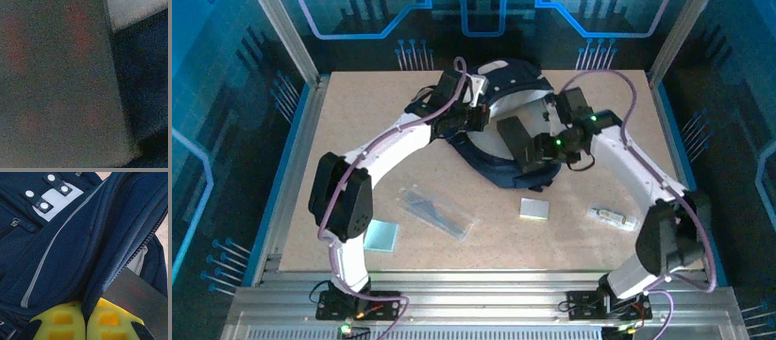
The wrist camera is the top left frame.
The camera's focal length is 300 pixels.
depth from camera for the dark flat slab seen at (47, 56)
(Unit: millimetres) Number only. 145
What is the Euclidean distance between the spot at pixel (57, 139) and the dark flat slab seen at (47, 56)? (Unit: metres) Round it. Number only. 0.04
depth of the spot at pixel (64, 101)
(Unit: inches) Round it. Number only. 6
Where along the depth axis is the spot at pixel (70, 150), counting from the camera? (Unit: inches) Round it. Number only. 5
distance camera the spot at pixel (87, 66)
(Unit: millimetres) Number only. 141
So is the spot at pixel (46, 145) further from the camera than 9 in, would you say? No
